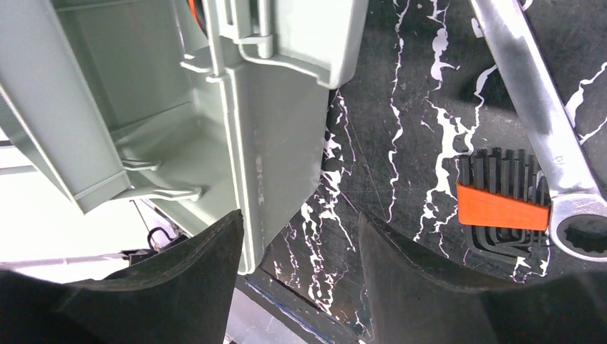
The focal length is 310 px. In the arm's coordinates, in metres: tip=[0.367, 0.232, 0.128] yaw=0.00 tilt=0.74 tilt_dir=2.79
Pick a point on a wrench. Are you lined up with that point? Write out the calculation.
Wrench: at (578, 211)
Where the gripper would land if lowered straight down: (402, 129)
Offset right in the picture ≈ 0.108 m
Offset up in the picture ≈ -0.009 m
Picture right, in the arm's axes = (cos(yaw), sin(yaw)) = (cos(0.00), sin(0.00)) = (1.000, 0.000)
Picture up, in the arm's axes = (-sin(yaw), cos(yaw)) = (0.000, 1.000)
Move = offset right × picture right + offset up × picture up = 0.108 × (1.000, 0.000) + (-0.009) × (0.000, 1.000) = (0.108, -0.009) m
Target = tip + move = (0.367, 0.232) + (0.108, -0.009) = (0.475, 0.223) m
Length of the move = √(0.108² + (-0.009)²) = 0.108 m
Lined up (within 0.02 m)? 0.108 ≥ 0.02, so no
